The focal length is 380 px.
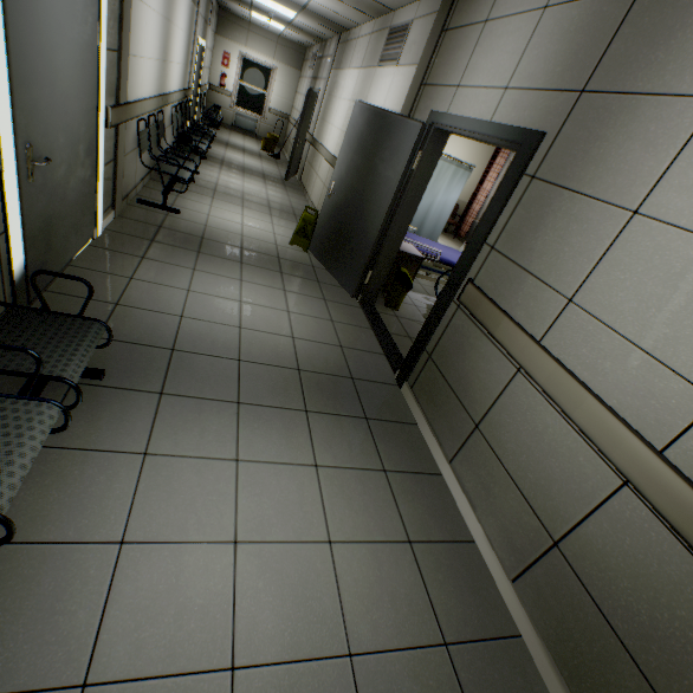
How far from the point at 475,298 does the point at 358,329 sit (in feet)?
5.60

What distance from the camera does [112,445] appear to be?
202 centimetres

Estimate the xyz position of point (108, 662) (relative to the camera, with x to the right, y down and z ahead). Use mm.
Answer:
(-860, 1141, 1316)

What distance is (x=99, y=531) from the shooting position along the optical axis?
165cm

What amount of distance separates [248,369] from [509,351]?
188 centimetres

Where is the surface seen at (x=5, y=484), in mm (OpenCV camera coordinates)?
(-1171, 474, 1251)

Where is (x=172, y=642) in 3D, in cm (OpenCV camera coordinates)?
(-68, 115, 143)

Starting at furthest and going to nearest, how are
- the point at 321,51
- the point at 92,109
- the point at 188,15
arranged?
the point at 321,51, the point at 188,15, the point at 92,109

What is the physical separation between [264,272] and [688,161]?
383cm

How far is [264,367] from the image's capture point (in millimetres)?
3067

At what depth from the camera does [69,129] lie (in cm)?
277

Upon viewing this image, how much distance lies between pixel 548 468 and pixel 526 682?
1.00m

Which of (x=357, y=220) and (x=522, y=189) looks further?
(x=357, y=220)

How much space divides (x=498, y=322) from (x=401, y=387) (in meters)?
1.25

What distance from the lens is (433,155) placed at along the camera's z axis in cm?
403

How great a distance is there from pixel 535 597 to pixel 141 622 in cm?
187

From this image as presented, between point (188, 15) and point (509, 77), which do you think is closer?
point (509, 77)

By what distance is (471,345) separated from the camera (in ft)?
9.10

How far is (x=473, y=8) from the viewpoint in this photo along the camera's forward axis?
359 centimetres

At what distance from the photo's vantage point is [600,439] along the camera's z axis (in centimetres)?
178

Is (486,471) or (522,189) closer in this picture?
(486,471)

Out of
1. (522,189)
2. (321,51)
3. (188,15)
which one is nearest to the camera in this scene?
(522,189)

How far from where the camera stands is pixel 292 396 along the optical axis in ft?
9.48
